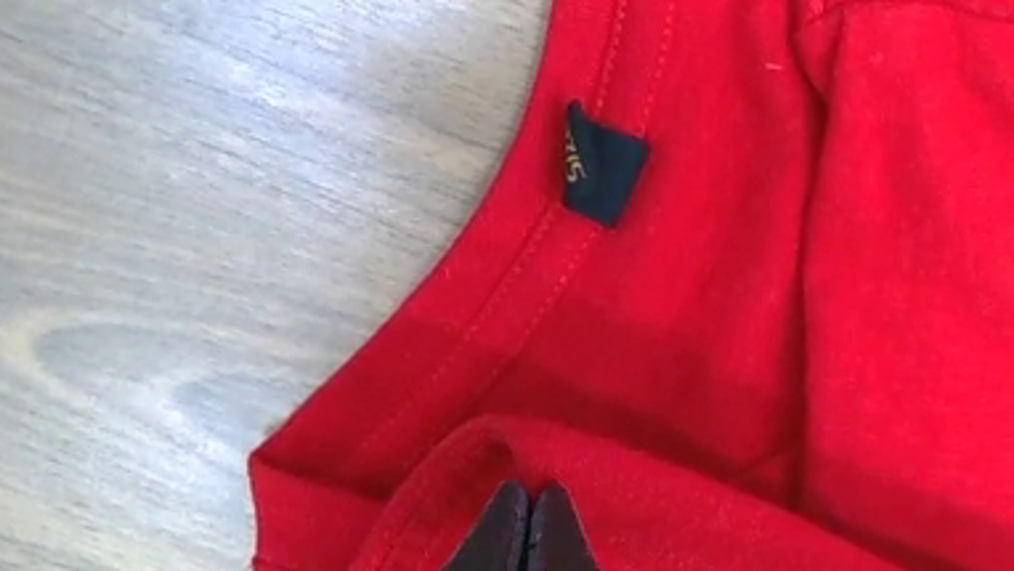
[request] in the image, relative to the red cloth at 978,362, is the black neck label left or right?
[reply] left
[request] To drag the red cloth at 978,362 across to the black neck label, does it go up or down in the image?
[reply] up
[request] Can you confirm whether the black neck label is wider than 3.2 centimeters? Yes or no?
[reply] No
